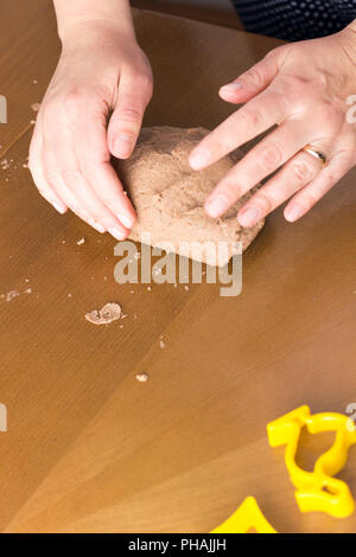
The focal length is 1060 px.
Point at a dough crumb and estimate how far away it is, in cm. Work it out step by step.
Location: (105, 314)
Opposite edges: (87, 319), (120, 309)
Apparent span = √((120 - 87)² + (319 - 309)²) = 34 px
True span ≈ 2.6 cm
Distance from the camera = focal length × true span / apparent span = 1060 × 2.6 / 34 = 81.1 cm
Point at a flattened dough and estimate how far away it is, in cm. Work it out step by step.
Location: (179, 194)
Opposite edges: (139, 138), (229, 258)
Apparent span = √((229 - 139)² + (258 - 138)²) = 150 px
True span ≈ 11.6 cm
Distance from the camera = focal length × true span / apparent span = 1060 × 11.6 / 150 = 82.0 cm
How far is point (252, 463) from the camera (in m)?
0.716
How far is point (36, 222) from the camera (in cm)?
84.7
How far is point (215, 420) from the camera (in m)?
0.736
